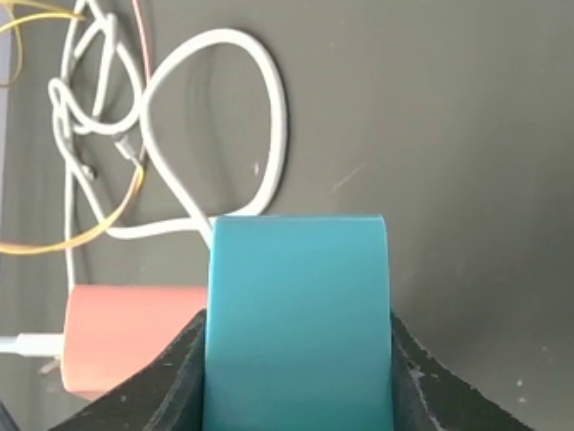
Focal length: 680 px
What depth would a depth sensor at the camera report for the teal socket at (297,333)? Tell me briefly. Approximately 4.4 inches.
Pick the farther one: the pink plug at (121,337) or the surface at (193,197). Tell me briefly. My answer is the surface at (193,197).
Could you estimate how far the surface at (567,123) is from the camera? Tell me briefly. 8.0 inches.
How far is it from the teal socket at (297,333) over to the pink plug at (121,337)? Tell me briefly. I get 2.8 inches.
Out of the surface at (490,326) and the surface at (112,133), which one is the farther away? Tell me briefly. The surface at (112,133) is more distant.
The surface at (480,309): less than 4 inches from camera? Return a boolean. false
Does the gap between the lens and the surface at (142,157) exceed 40 inches? Return a boolean. false
